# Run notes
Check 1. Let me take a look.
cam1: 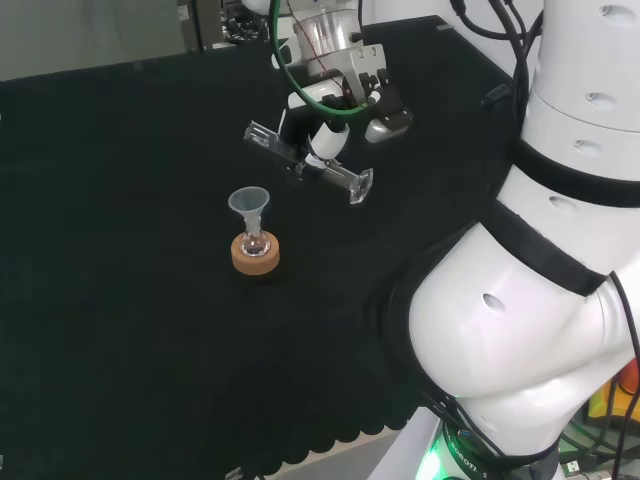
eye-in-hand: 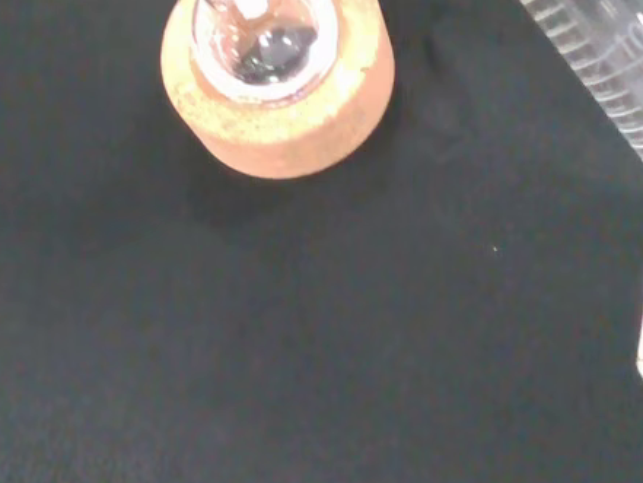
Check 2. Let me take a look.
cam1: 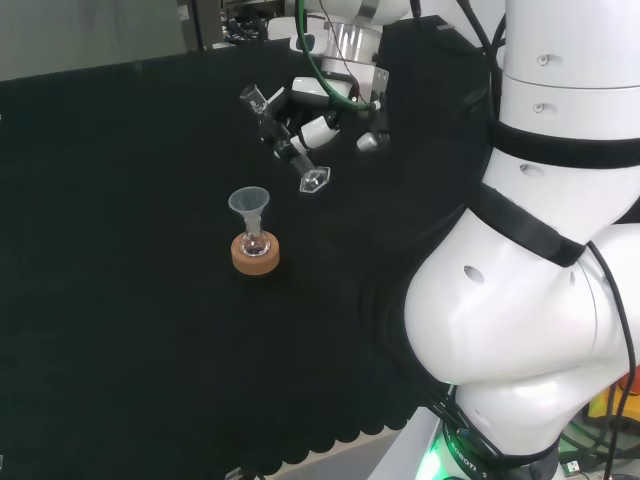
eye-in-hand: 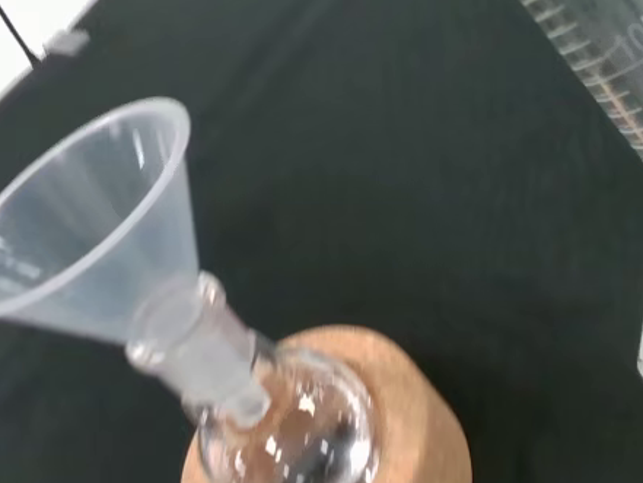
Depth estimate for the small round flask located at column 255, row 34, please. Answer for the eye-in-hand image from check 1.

28.8 cm

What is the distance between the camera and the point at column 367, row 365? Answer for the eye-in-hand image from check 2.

25.5 cm

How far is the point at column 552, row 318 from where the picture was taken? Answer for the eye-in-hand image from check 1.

28.7 cm

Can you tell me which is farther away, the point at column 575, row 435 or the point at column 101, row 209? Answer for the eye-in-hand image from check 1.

the point at column 101, row 209

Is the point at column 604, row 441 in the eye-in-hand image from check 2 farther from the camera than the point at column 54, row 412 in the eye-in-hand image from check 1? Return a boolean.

false

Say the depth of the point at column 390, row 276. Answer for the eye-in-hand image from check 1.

30.3 cm

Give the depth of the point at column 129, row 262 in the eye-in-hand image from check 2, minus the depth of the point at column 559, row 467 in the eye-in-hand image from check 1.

-10.0 cm

